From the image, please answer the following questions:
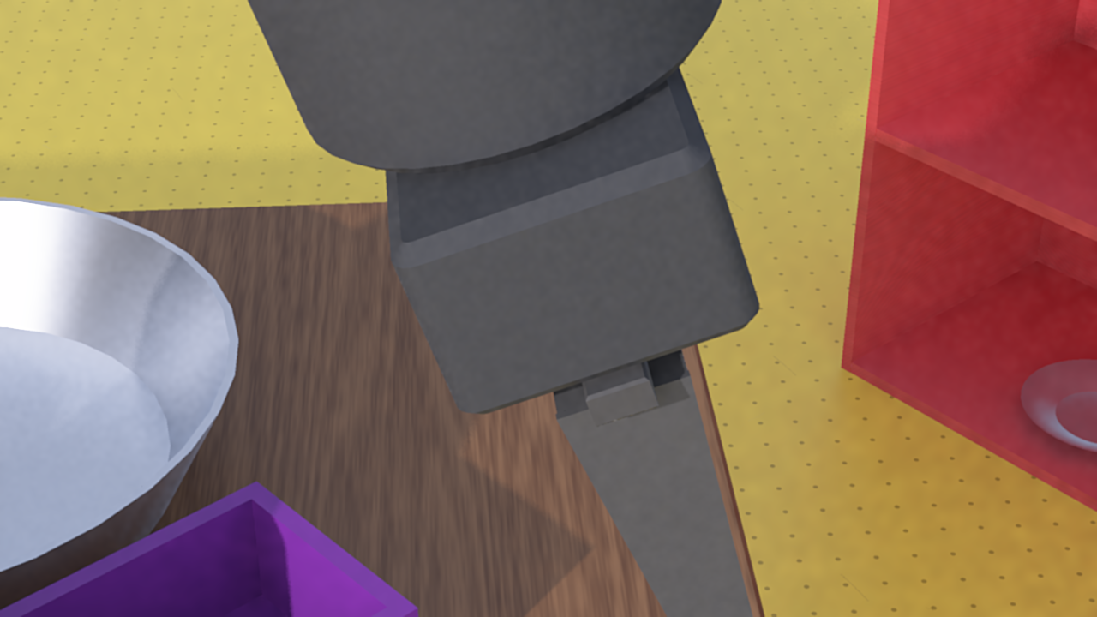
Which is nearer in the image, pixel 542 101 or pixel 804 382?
pixel 542 101

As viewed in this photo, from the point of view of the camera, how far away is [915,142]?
1650mm

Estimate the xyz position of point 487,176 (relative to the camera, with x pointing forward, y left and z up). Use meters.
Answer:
(0.270, 0.009, 0.019)

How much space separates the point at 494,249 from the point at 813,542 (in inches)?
54.10

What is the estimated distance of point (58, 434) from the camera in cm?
64.4

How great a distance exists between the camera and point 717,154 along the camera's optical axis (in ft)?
7.242

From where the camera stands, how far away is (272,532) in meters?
0.552

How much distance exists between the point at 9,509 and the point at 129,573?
0.315 feet

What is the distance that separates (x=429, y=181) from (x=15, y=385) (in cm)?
43.5

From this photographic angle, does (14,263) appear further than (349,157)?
Yes

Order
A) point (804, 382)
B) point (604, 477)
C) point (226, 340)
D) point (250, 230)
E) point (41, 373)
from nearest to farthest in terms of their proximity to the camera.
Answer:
point (604, 477) → point (226, 340) → point (41, 373) → point (250, 230) → point (804, 382)

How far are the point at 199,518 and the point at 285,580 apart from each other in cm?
3.3

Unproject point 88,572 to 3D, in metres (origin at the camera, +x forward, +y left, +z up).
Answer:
(0.526, 0.131, -0.075)

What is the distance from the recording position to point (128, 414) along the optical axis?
2.146ft

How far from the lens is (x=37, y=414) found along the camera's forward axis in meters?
0.654

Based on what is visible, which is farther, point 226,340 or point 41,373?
point 41,373

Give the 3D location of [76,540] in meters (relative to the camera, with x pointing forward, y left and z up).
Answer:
(0.536, 0.137, -0.067)

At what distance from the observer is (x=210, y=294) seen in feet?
2.123

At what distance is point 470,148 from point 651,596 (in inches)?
13.13

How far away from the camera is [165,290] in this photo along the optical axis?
0.670 m

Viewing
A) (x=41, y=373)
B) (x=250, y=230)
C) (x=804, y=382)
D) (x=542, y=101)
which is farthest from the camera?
(x=804, y=382)

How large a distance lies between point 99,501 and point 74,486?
13 millimetres

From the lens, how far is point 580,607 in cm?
57.4
